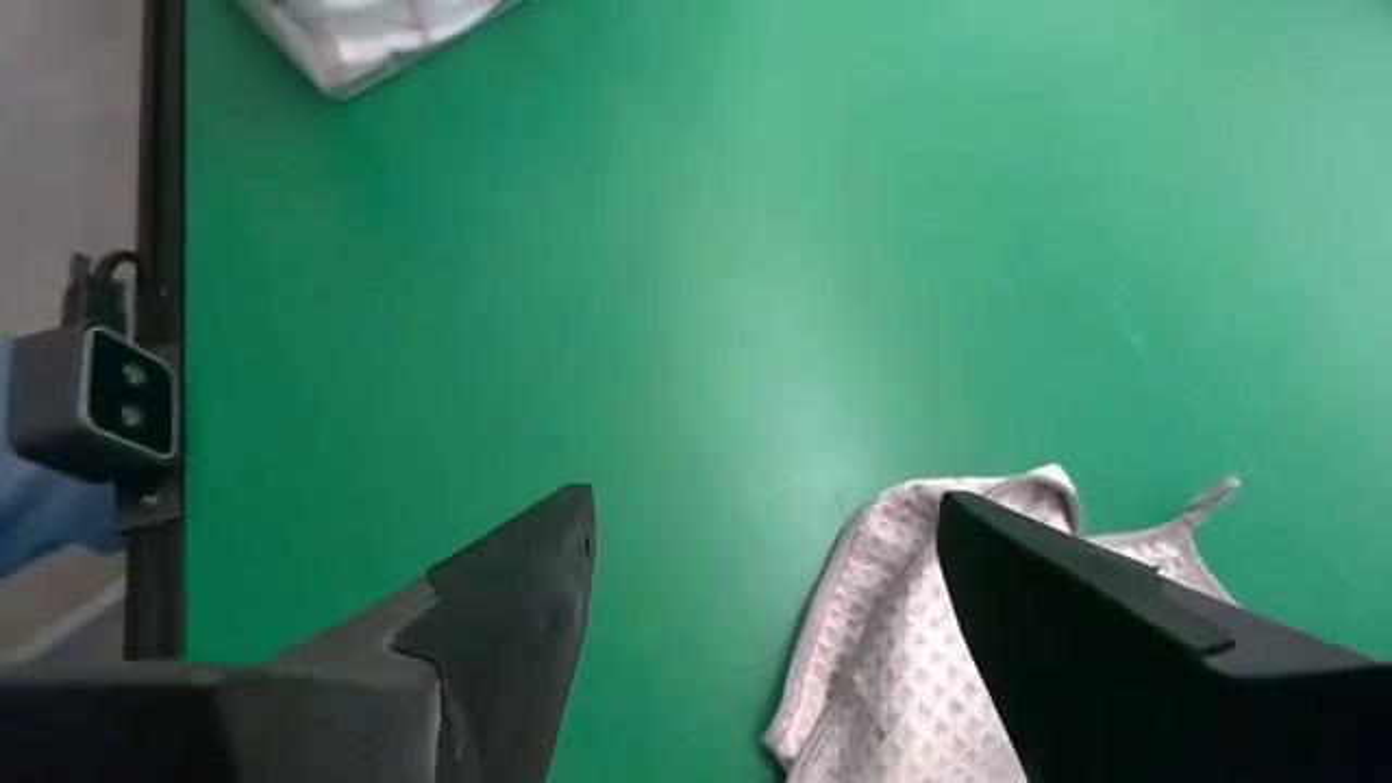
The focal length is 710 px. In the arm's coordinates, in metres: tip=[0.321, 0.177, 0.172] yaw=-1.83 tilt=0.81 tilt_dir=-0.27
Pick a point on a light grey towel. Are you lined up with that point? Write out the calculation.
Light grey towel: at (914, 640)
Spot straight below the gripper: (727, 648)
Gap right in the image ~ 0.063 m
Gap up in the image ~ -0.001 m
Image right, in the arm's axes = (cos(yaw), sin(yaw)) = (cos(-1.83), sin(-1.83)) = (-0.256, -0.967)
Image up, in the arm's axes = (-sin(yaw), cos(yaw)) = (0.967, -0.256)
Move = gap right * image right + gap up * image up = 0.063 * (-0.256, -0.967) + (-0.001) * (0.967, -0.256) = (-0.017, -0.061) m
New position = tip + move = (0.321, 0.177) + (-0.017, -0.061) = (0.304, 0.116) m
Distance to move = sqrt((-0.017)**2 + (-0.061)**2) = 0.063 m
Lined up (within 0.02 m)? 0.063 >= 0.02, so no
